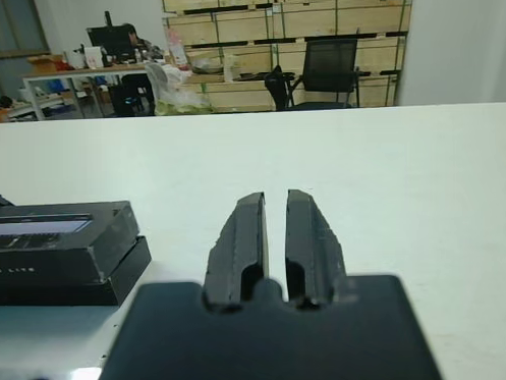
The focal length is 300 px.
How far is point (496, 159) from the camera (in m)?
0.362
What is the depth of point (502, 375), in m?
0.137
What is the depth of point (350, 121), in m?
0.564
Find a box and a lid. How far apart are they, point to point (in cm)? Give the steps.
Box: at (57, 284), depth ~ 17.4 cm
Lid: at (36, 236), depth ~ 17.1 cm
Gap in the image plane ~ 3.0 cm
Depth gap = 17.4 - 17.1 = 0.3 cm
Distance = sqrt(gap in the image plane**2 + depth gap**2) = sqrt(3.0**2 + 0.3**2) = 3.0 cm
